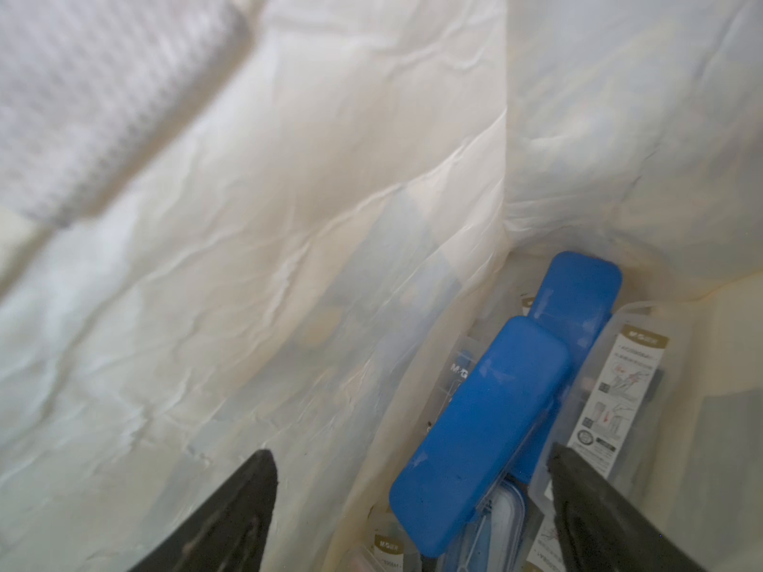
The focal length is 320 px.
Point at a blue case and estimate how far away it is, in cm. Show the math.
Location: (456, 467)
Endpoints: (409, 535), (549, 331)
Span in the image = sqrt((549 - 409)^2 + (535 - 331)^2) = 247 px
True span: about 15.6 cm
Depth = focal length * true span / span in the image = 320 * 15.6 / 247 = 20.2 cm
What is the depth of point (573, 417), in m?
0.198
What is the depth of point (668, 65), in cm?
9.3
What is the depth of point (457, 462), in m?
0.206
